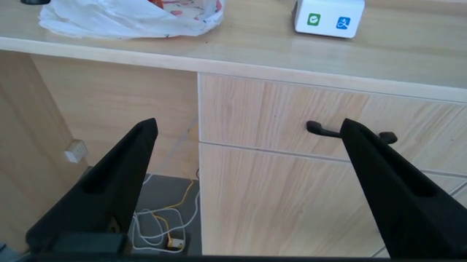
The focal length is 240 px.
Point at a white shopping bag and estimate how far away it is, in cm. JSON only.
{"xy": [122, 19], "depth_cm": 29.8}
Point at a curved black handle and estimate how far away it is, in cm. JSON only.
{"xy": [315, 128], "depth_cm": 33.3}
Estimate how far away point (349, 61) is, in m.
0.32
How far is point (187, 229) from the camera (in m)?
1.08
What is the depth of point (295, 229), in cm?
55.9
